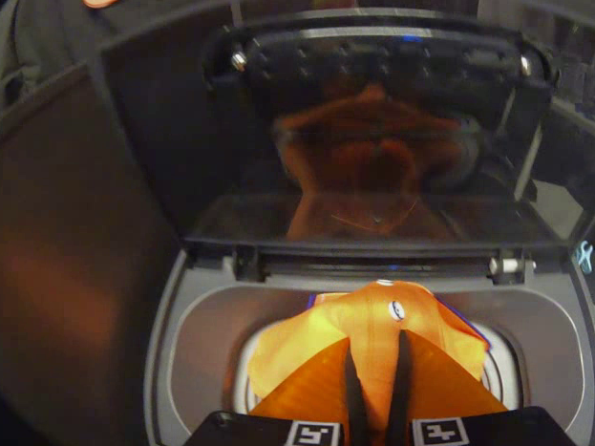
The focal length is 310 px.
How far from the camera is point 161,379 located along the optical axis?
0.23 meters

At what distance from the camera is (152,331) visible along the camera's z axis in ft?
0.85

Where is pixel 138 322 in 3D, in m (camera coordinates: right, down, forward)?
(-0.167, 0.112, 0.263)

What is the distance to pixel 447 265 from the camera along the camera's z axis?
0.24 m

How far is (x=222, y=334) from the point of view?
255mm

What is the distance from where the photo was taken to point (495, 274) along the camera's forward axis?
22.2 cm

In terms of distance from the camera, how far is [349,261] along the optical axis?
0.26m

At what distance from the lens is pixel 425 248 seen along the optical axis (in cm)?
23.8

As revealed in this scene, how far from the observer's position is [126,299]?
260 millimetres

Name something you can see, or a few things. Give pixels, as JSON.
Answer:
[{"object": "washing machine", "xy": [194, 335]}]
